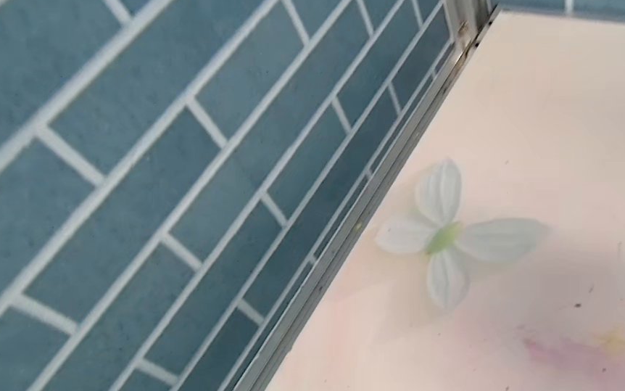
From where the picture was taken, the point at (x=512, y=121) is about 14.0 inches away.
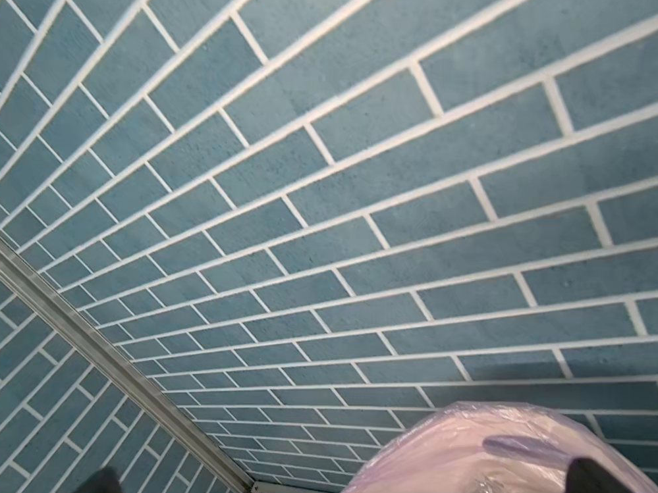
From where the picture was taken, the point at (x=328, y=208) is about 14.7 inches away.
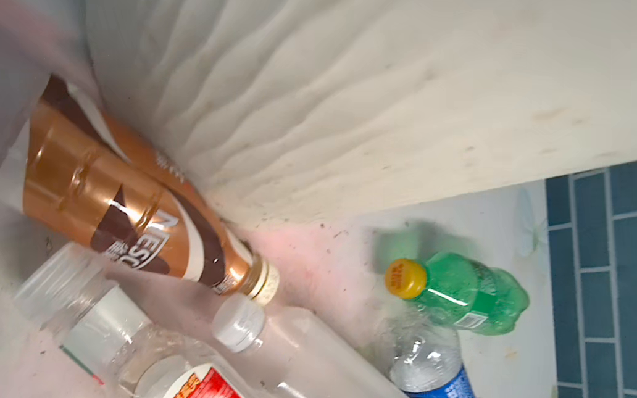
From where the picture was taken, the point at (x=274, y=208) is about 9.5 inches away.
